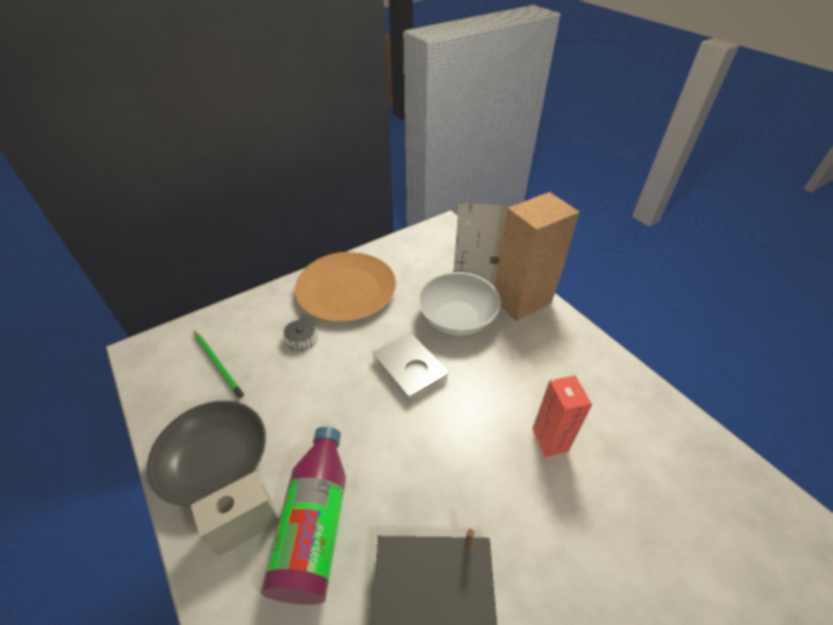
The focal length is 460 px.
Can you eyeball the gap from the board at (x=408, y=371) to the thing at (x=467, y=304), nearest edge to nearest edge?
about 29 mm
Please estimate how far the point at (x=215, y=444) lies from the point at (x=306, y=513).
about 175 mm
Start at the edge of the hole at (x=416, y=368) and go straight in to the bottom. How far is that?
about 8 mm
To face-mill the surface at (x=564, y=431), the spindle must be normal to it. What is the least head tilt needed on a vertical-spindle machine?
about 90 degrees
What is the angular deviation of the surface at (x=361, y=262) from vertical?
about 64 degrees
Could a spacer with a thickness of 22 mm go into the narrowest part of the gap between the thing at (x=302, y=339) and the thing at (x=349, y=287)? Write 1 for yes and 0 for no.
0
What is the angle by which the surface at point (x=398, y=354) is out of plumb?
about 90 degrees
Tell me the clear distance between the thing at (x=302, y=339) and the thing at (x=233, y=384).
about 82 mm
